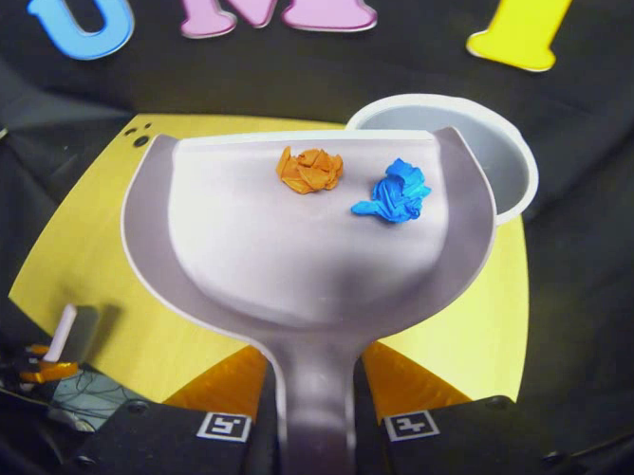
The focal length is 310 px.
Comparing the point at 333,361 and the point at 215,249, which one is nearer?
the point at 333,361

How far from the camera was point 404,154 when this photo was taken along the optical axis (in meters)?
0.184

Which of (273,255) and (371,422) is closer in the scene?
(371,422)

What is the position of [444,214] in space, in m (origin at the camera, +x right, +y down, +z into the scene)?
(0.078, -0.014, 0.173)

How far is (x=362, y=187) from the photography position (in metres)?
0.180

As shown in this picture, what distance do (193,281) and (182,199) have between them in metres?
0.061

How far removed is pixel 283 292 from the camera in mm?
162

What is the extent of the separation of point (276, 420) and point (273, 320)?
0.078m

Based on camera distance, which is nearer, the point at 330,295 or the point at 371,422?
the point at 371,422

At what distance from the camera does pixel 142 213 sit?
0.155 metres

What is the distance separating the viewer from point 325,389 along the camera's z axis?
10.0 centimetres

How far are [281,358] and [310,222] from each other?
0.093 metres

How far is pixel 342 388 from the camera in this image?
0.099 metres

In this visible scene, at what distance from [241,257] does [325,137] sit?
0.100 meters

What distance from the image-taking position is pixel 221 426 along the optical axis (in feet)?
0.221

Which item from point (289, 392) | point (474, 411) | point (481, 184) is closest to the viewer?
point (474, 411)

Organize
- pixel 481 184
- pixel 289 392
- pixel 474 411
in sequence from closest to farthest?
pixel 474 411 < pixel 289 392 < pixel 481 184

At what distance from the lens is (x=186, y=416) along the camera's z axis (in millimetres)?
69

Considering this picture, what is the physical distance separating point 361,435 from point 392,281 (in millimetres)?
103

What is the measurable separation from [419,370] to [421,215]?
10.4 centimetres

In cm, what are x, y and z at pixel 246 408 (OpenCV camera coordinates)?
(-2.3, 6.5, 8.4)

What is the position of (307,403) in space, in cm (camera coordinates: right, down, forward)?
(-0.3, 6.8, 9.5)

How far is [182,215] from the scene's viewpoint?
0.582 ft
